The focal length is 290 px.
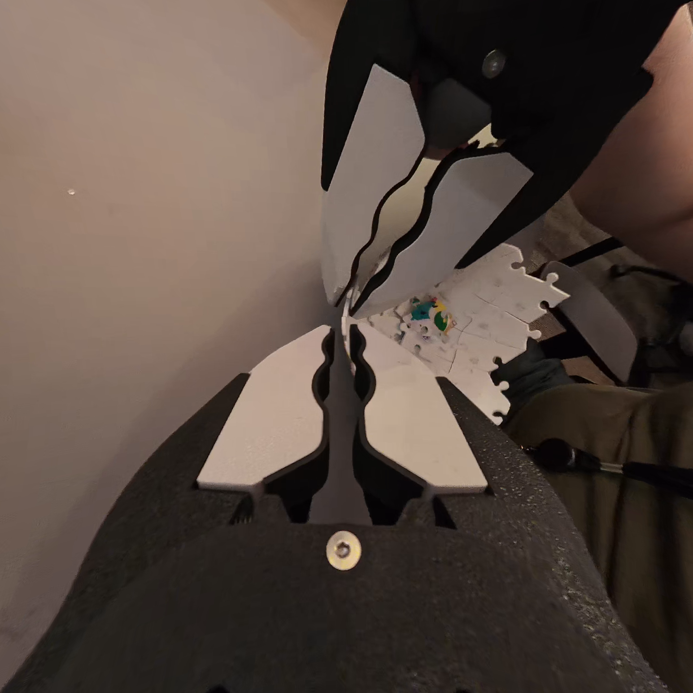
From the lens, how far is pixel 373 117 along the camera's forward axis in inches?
3.91

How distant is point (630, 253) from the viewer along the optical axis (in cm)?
156.1

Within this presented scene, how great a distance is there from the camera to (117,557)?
0.05 m

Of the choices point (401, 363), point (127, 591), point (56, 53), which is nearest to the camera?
point (127, 591)

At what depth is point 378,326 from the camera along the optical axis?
7.40 inches

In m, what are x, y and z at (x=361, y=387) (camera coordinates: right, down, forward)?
(0.005, 0.015, 0.104)

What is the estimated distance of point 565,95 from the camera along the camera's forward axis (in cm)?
8.7

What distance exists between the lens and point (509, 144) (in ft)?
0.33

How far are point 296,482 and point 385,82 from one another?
122 mm

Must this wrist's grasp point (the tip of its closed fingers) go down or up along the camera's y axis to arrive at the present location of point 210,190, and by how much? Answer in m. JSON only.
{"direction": "up", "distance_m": 0.089}

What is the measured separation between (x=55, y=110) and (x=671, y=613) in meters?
0.49

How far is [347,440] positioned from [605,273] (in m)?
1.88

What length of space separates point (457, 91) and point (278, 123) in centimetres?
14.7

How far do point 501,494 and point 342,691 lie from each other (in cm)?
4.4

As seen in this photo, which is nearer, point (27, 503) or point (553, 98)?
point (553, 98)

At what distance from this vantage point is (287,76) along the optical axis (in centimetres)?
21.0

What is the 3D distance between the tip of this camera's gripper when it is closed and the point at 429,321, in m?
0.08

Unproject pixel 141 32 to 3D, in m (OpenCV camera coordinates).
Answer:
(-0.126, -0.193, 0.179)

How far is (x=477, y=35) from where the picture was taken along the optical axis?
0.273 feet

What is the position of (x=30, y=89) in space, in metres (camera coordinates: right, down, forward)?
(-0.169, -0.138, 0.156)

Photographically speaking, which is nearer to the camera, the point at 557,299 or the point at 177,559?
the point at 177,559

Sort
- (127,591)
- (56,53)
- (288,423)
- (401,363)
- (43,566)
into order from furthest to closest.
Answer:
(56,53), (43,566), (401,363), (288,423), (127,591)

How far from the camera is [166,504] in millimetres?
59

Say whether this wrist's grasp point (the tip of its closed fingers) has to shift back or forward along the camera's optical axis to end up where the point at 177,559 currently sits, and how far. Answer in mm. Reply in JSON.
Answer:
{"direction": "back", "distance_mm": 96}

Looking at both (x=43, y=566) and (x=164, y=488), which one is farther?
(x=43, y=566)

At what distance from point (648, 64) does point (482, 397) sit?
0.730 feet

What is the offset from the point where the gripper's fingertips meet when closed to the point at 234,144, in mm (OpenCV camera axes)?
(-72, -123, 46)
